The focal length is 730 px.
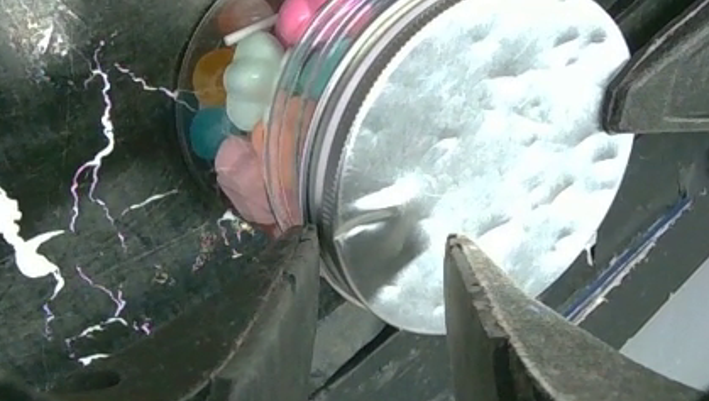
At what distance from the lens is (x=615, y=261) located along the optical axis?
379 mm

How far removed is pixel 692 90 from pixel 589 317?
22.7 cm

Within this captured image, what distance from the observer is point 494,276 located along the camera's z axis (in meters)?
0.113

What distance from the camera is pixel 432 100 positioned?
142 millimetres

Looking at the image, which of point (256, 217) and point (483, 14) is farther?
point (256, 217)

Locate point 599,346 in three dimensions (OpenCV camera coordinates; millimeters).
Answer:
(30, 18, 88)

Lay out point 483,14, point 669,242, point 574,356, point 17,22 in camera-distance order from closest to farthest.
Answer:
point 574,356 → point 483,14 → point 17,22 → point 669,242

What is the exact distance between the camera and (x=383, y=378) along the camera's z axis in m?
0.293

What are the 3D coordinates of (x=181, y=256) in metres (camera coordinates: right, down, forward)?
(-0.049, 0.016, 0.215)

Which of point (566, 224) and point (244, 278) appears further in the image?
point (566, 224)

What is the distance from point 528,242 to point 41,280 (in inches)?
4.83

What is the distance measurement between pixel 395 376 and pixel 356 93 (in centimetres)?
18.5

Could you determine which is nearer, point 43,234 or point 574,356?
point 574,356

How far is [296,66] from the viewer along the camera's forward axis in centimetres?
15.6

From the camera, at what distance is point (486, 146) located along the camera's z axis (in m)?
0.152

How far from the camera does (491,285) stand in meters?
0.111

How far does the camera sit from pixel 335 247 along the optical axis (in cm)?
14.6

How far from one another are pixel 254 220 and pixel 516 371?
0.122m

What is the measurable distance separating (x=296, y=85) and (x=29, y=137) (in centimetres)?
7.1

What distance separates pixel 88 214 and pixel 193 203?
2.9 cm

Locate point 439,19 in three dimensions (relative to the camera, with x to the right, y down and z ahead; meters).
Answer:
(0.016, -0.034, 0.134)

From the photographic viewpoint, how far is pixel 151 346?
0.292ft

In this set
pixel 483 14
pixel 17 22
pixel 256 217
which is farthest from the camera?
pixel 256 217
